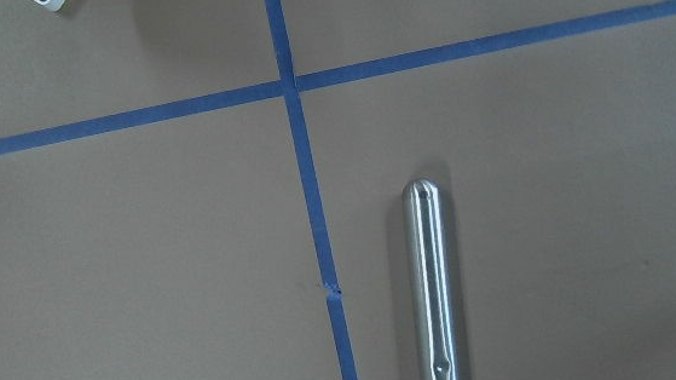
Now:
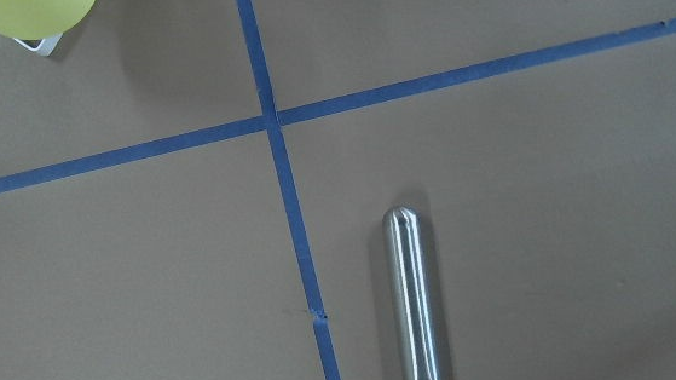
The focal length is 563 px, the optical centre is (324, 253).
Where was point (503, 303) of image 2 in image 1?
[523, 282]
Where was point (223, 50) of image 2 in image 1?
[241, 10]
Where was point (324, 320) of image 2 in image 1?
[338, 295]
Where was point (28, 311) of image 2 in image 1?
[31, 278]
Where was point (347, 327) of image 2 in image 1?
[362, 303]
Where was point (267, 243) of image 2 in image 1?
[282, 214]
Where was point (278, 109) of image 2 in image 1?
[297, 74]
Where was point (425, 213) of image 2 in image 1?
[446, 187]
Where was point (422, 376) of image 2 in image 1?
[438, 355]
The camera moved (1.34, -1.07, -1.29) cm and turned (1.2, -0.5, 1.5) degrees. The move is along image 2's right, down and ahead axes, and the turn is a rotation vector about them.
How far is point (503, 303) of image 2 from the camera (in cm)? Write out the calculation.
Same point in image 1: (523, 282)
Lens distortion: small
With the camera's turn undone = (523, 282) rotated by (-1.2, 0.5, -1.5) degrees = (530, 289)
Parallax in x = 530 - 503 = 27 px
Pixels from centre = 530 - 324 = 206 px
Depth = (focal length · move right - pixels from centre · move ahead) / parallax = (563 · 1.34 - 206 · (-1.29)) / 27 = (754.42 - (-265.74)) / 27 = 1020.16 / 27 = 37.8 cm
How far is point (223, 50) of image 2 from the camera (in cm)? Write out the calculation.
Same point in image 1: (241, 10)
Lens distortion: small
With the camera's turn undone = (241, 10) rotated by (-1.2, 0.5, -1.5) degrees = (241, 26)
Parallax in y = 26 - 50 = -24 px
Pixels from centre = 26 - 253 = -227 px
Depth = (focal length · move down - pixels from centre · move ahead) / parallax = (563 · (-1.07) - (-227) · (-1.29)) / (-24) = (-602.41 - 292.83) / (-24) = -895.24 / (-24) = 37.3 cm
